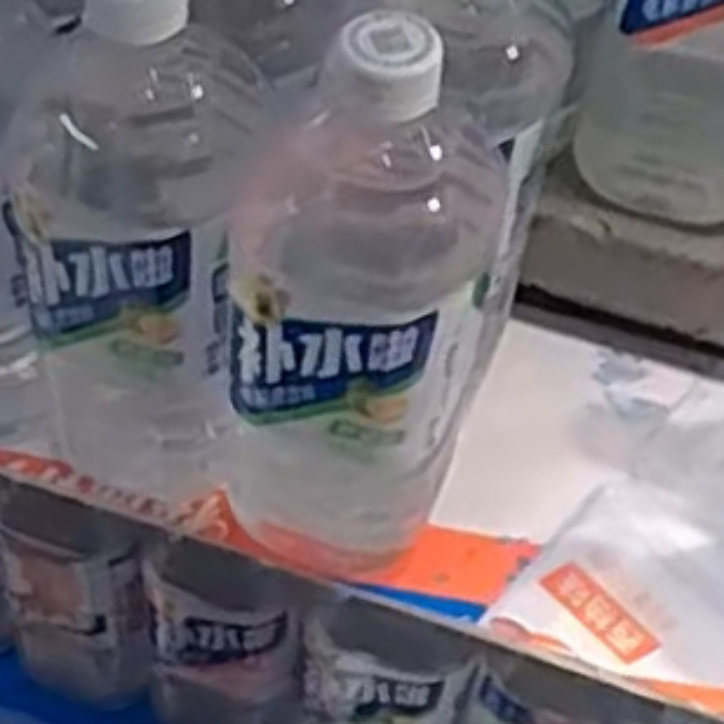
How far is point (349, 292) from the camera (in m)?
0.444
